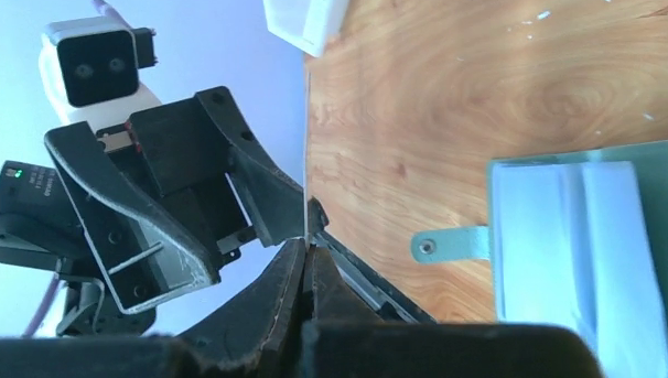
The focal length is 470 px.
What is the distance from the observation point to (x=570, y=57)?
22.3 centimetres

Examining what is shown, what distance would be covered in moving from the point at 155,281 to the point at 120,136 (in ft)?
0.295

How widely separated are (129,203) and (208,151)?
0.252 feet

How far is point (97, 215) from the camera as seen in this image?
0.234 meters

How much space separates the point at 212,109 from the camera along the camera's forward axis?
0.897ft

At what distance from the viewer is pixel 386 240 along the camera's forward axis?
18.42 inches

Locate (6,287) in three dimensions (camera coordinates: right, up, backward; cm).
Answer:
(-49.7, -14.9, -70.1)

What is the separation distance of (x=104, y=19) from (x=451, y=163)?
9.38 inches

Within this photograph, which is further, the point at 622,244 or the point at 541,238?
the point at 541,238

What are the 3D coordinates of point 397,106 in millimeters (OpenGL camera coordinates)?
(55, 72, -413)

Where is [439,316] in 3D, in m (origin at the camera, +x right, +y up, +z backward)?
(0.083, -0.101, -0.372)

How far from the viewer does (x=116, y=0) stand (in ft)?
2.251

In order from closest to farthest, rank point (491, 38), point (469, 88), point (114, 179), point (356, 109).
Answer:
point (114, 179)
point (491, 38)
point (469, 88)
point (356, 109)

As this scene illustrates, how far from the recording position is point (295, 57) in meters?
0.759

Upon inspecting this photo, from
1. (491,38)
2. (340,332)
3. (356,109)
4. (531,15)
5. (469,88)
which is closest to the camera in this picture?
(340,332)

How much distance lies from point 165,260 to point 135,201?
3.1cm

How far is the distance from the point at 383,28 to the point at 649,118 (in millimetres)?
282

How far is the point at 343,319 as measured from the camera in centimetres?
8.4

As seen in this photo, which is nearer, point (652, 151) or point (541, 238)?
point (652, 151)

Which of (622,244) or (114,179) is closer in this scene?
(622,244)

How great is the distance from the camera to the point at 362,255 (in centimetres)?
54.3

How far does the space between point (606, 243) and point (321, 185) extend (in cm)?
51.6

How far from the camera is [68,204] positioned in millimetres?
301
